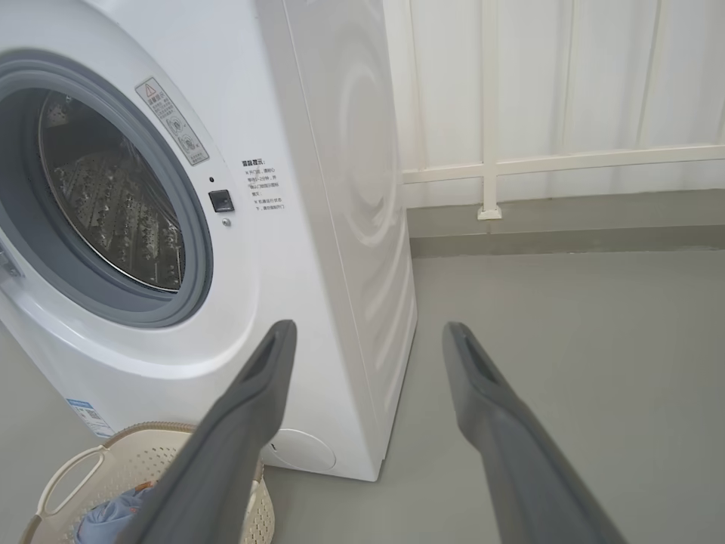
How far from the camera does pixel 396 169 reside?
707 mm

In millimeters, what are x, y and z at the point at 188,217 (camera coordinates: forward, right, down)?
(404, -189, -58)

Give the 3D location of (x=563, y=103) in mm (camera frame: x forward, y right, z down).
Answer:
(1095, 577, -482)

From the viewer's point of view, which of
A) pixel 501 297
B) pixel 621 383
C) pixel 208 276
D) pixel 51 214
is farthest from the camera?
pixel 501 297

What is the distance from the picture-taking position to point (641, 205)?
1139 mm

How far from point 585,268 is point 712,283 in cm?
27.4

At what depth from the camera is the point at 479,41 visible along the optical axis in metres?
1.08

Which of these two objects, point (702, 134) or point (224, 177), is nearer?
point (224, 177)

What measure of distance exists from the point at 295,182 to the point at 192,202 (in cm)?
13.3

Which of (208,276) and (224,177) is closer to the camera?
(224,177)

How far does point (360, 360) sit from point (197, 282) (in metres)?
0.23

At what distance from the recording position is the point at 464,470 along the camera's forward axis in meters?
0.57

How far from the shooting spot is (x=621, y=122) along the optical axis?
1.07 meters

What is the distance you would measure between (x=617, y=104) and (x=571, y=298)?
22.89 inches

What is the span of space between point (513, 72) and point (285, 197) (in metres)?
1.04

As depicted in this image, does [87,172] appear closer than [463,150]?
Yes

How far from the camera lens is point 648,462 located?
0.53m

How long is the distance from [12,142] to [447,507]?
77.7 centimetres

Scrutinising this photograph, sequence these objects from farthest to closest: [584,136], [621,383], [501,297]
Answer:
[584,136] → [501,297] → [621,383]

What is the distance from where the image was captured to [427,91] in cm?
118.0

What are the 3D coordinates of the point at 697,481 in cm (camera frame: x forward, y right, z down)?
(48.7, 47.6, 29.6)

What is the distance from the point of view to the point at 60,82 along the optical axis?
0.36 metres

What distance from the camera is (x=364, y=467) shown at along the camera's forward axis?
0.54 m
